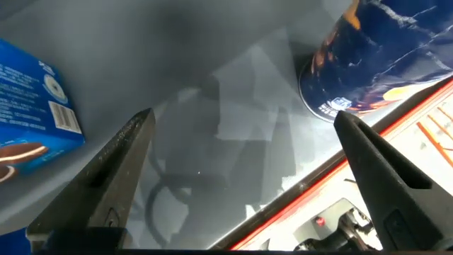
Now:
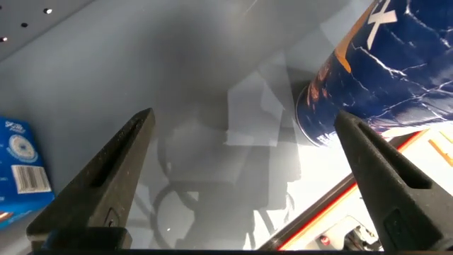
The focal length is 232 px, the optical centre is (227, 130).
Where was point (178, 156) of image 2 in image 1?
[207, 106]
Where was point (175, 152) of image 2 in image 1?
[204, 102]
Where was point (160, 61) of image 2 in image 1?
[190, 14]
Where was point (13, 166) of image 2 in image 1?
[49, 102]
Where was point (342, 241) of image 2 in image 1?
[336, 223]
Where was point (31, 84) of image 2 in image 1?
[58, 30]
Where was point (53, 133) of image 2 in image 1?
[81, 79]
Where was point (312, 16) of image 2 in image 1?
out of view
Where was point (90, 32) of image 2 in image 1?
out of view
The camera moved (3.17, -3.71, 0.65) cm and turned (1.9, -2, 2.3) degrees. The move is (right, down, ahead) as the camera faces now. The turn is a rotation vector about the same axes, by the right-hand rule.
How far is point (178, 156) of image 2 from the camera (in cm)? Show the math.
Match in image 1: (207, 106)
Lens distortion: small
Corrected for the turn = (207, 106) rotated by (-1.9, 2, -2.3) degrees = (214, 114)
Parallax in y = 114 - 156 = -42 px
Pixels from centre = 114 - 130 = -16 px
Depth = (focal length · move down - pixels from centre · move ahead) / parallax = (232 · (-3.71) - (-16) · 0.65) / (-42) = (-860.72 - (-10.4)) / (-42) = -850.32 / (-42) = 20.2 cm
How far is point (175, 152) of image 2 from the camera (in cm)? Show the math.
Match in image 1: (204, 102)
Lens distortion: small
Corrected for the turn = (204, 102) rotated by (-1.9, 2, -2.3) degrees = (211, 111)
Parallax in y = 111 - 152 = -41 px
Pixels from centre = 111 - 130 = -19 px
Depth = (focal length · move down - pixels from centre · move ahead) / parallax = (232 · (-3.71) - (-19) · 0.65) / (-41) = (-860.72 - (-12.35)) / (-41) = -848.37 / (-41) = 20.7 cm
